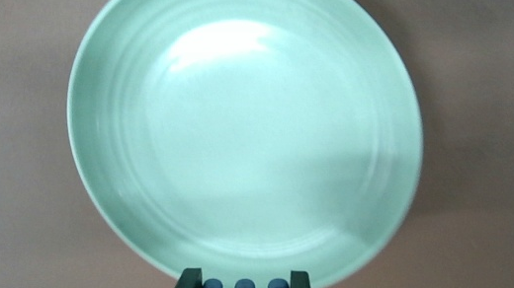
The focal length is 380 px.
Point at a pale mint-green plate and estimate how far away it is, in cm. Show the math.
Location: (244, 124)
Opposite edges: (73, 74), (418, 174)
Size in the image = sqrt((418 - 73)**2 + (174 - 74)**2) = 359 px
Physical size ~ 19.5 cm
Distance = focal length * physical size / size in the image = 380 * 19.5 / 359 = 20.6 cm
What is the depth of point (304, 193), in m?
0.236
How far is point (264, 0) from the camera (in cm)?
19.2
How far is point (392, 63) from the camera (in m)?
0.181
